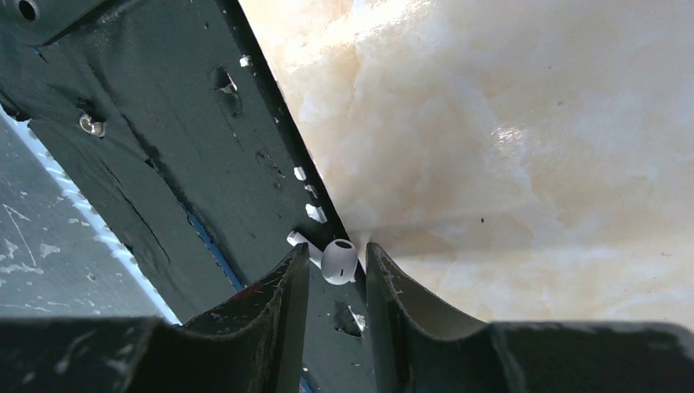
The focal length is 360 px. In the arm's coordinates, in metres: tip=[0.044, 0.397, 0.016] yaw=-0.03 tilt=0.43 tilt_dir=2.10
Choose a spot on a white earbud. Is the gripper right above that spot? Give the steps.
White earbud: at (338, 260)
Spot straight below the gripper: (337, 247)
Error right in the picture ≈ 0.000 m
Error up in the picture ≈ -0.004 m
Picture right, in the arm's axes = (cos(yaw), sin(yaw)) = (cos(-0.03), sin(-0.03)) = (1.000, -0.030)
Picture up, in the arm's axes = (-sin(yaw), cos(yaw)) = (0.030, 1.000)
Move = error right * picture right + error up * picture up = 0.000 * (1.000, -0.030) + (-0.004) * (0.030, 1.000) = (0.000, -0.004) m
New position = tip + move = (0.044, 0.397) + (0.000, -0.004) = (0.044, 0.393) m
Distance to move = sqrt(0.000^2 + (-0.004)^2) = 0.004 m
Lined up (within 0.02 m)? 0.004 < 0.02, so yes
